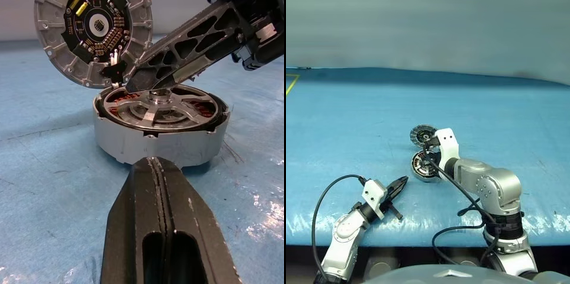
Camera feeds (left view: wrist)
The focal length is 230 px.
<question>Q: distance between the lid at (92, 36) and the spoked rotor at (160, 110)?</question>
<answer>79 millimeters</answer>
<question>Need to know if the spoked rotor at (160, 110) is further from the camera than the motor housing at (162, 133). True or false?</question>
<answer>True</answer>
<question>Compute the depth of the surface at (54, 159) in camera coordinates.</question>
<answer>162 millimeters</answer>
